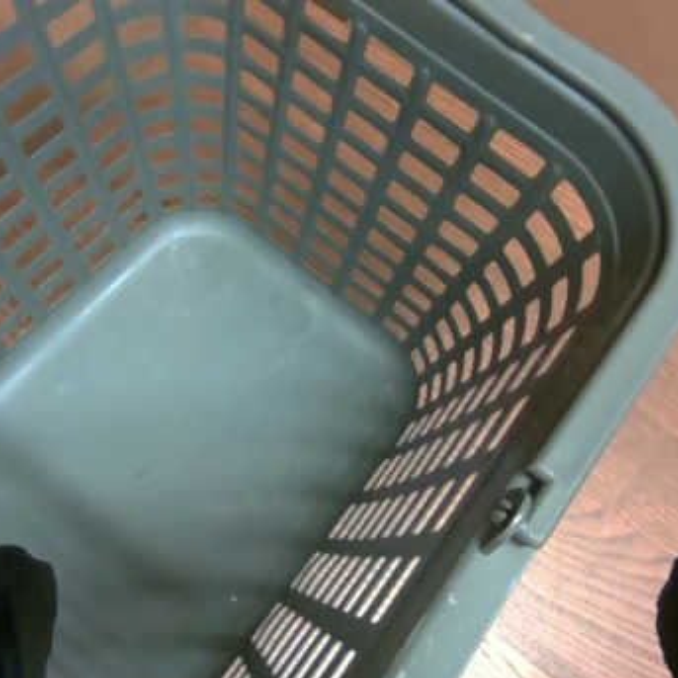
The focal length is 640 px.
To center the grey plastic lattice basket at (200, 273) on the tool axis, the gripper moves 10.9 centimetres to the left and 8.0 centimetres down.
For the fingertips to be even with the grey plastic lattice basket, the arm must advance 37.7 centimetres.
